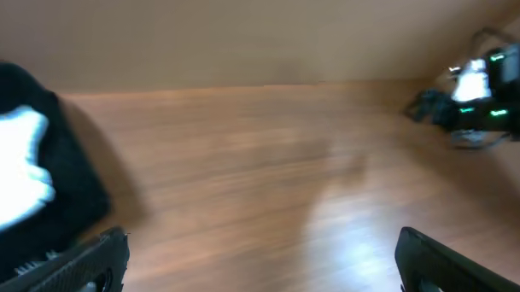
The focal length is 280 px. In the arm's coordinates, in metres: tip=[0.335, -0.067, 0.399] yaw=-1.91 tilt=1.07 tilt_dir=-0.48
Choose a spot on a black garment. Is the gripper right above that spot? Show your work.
Black garment: at (80, 186)
Spot straight below the gripper: below the picture
Gap right in the picture ≈ -0.169 m
Gap up in the picture ≈ 0.123 m
Picture right, in the arm's axes = (cos(yaw), sin(yaw)) = (cos(-1.91), sin(-1.91)) = (-0.333, -0.943)
Picture up, in the arm's axes = (-sin(yaw), cos(yaw)) = (0.943, -0.333)
Move = gap right × picture right + gap up × picture up = -0.169 × (-0.333, -0.943) + 0.123 × (0.943, -0.333) = (0.172, 0.118) m
Target = tip + move = (0.335, -0.067) + (0.172, 0.118) = (0.507, 0.051) m
Distance to move = √(0.172² + 0.118²) = 0.209 m
Lined up (within 0.02 m)? 0.209 ≥ 0.02, so no
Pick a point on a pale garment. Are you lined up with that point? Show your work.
Pale garment: at (15, 178)
Spot straight below the gripper: below the picture
Gap right in the picture ≈ -0.227 m
Gap up in the picture ≈ 0.115 m
Picture right, in the arm's axes = (cos(yaw), sin(yaw)) = (cos(-1.91), sin(-1.91)) = (-0.333, -0.943)
Picture up, in the arm's axes = (-sin(yaw), cos(yaw)) = (0.943, -0.333)
Move = gap right × picture right + gap up × picture up = -0.227 × (-0.333, -0.943) + 0.115 × (0.943, -0.333) = (0.184, 0.176) m
Target = tip + move = (0.335, -0.067) + (0.184, 0.176) = (0.519, 0.109) m
Distance to move = √(0.184² + 0.176²) = 0.255 m
Lined up (within 0.02 m)? 0.255 ≥ 0.02, so no
